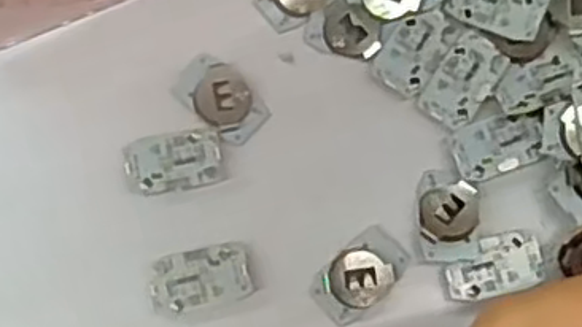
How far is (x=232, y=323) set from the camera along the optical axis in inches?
11.48

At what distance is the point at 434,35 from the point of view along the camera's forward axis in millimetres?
306

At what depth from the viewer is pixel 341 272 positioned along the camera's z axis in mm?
293

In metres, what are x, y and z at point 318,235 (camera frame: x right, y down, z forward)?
(0.009, 0.023, 0.298)

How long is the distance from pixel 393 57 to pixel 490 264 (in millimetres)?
72

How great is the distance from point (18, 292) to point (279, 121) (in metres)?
0.098

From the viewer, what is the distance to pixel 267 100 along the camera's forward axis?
0.307 metres

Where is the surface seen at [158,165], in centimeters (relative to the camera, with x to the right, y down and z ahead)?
(-4.2, 0.1, 29.7)

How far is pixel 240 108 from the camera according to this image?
0.302 metres

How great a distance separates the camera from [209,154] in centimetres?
29.8

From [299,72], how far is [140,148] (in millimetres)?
57

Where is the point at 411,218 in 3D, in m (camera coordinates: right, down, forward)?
(0.038, 0.017, 0.299)

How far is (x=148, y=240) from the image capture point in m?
0.294

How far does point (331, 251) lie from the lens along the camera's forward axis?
0.297 m

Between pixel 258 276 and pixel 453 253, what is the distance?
0.198ft

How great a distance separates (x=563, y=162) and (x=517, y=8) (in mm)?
52

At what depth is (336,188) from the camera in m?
0.302

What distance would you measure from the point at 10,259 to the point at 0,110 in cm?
4.8
